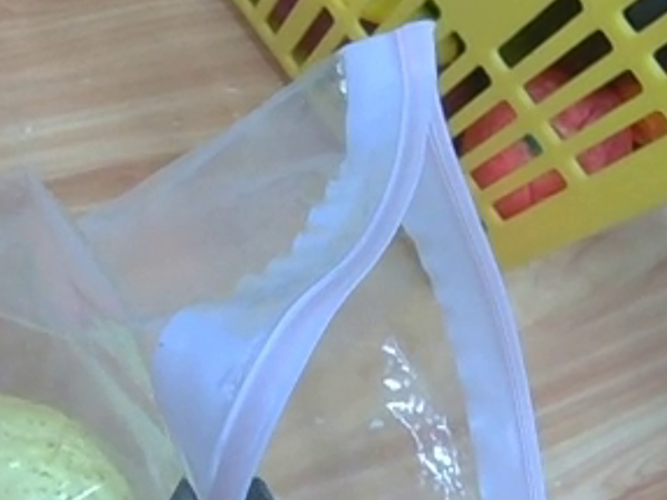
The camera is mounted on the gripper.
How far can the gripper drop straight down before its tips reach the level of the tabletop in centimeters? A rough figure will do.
22
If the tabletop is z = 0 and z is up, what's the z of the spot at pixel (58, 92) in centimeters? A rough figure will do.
0
